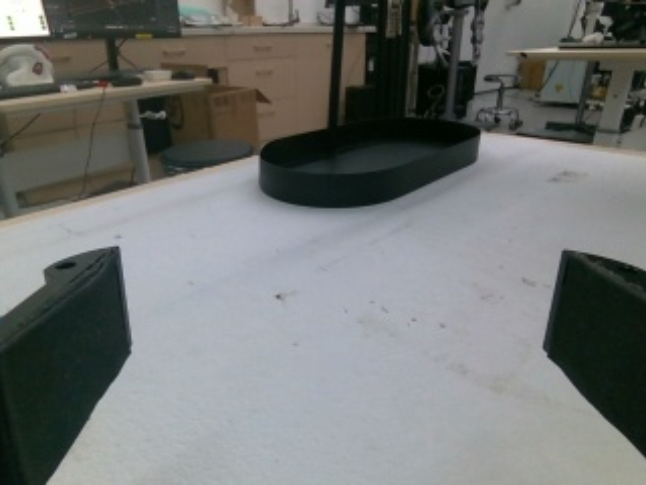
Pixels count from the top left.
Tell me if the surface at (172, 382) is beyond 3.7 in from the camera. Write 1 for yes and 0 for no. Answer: 1
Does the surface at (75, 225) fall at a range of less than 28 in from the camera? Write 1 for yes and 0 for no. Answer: 1
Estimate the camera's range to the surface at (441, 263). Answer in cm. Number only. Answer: 28.8
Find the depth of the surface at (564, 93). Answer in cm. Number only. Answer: 442.3
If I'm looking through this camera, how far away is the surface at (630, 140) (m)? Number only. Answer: 1.928
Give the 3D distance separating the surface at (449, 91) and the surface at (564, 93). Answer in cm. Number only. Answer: 159.0
